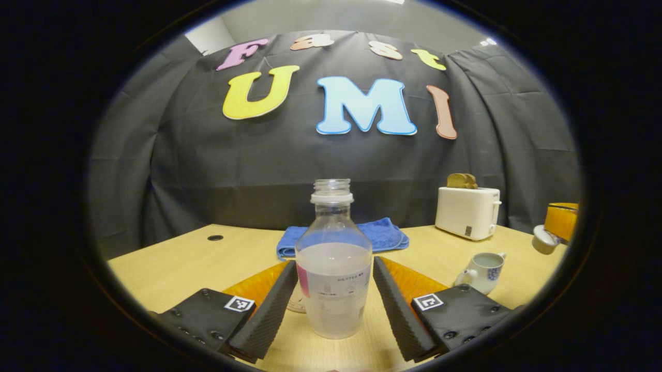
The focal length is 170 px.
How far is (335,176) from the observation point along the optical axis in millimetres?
553

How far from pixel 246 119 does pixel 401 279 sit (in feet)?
2.280

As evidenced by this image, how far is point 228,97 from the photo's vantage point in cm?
51.9

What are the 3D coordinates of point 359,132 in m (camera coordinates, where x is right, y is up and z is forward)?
(0.099, 0.229, 0.547)

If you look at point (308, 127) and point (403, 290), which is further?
point (308, 127)

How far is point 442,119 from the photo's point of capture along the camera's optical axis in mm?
559

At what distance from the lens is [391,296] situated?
0.078 meters

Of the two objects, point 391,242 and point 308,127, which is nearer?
point 391,242

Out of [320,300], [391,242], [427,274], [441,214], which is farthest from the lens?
[441,214]

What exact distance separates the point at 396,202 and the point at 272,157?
480mm

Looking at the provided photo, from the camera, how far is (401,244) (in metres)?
0.376

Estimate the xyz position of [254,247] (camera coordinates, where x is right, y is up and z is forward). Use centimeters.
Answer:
(-21.3, -18.4, 39.6)

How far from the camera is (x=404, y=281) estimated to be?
0.092m

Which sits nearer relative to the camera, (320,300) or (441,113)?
(320,300)

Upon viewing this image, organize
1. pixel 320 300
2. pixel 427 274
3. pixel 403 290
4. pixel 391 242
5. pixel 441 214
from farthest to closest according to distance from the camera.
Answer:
pixel 441 214
pixel 391 242
pixel 427 274
pixel 320 300
pixel 403 290

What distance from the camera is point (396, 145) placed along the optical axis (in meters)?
0.554

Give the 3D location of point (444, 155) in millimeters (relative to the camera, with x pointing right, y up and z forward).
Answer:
(476, 159, 567)

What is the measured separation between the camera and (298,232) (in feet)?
1.535

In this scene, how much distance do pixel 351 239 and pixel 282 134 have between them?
21.00 inches

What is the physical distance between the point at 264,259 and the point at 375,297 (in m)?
0.262

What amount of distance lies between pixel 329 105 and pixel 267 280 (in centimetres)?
61.5

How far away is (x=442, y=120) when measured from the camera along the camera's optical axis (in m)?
0.559

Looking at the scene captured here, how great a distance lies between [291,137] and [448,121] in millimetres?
693
